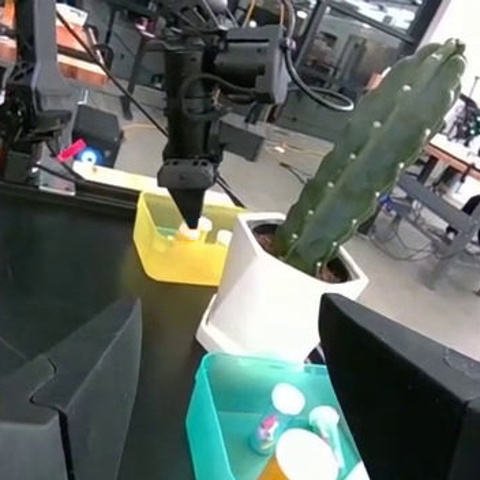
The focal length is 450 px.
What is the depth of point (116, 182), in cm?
75.3
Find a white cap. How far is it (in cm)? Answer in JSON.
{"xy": [287, 396], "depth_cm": 36.2}
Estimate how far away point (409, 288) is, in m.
2.816
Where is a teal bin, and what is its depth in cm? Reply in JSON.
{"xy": [235, 379], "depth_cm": 38.9}
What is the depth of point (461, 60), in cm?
33.5
